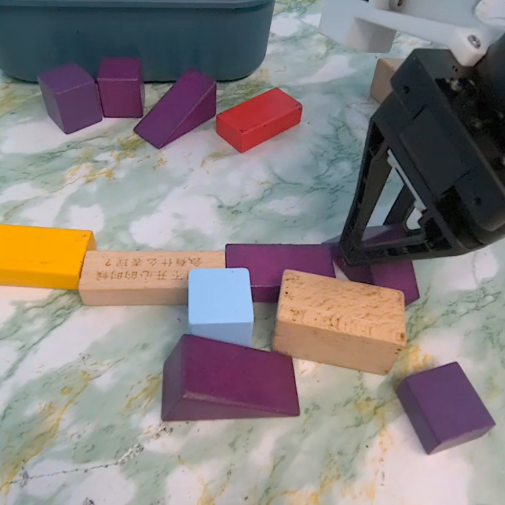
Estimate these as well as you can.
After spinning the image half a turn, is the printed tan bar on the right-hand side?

yes

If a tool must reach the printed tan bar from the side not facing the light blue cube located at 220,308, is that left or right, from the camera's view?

left

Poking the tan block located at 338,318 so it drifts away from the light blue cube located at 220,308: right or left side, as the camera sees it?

left

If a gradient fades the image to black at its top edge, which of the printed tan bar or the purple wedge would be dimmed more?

the printed tan bar

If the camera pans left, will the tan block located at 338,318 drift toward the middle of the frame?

no

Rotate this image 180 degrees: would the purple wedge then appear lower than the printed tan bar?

no

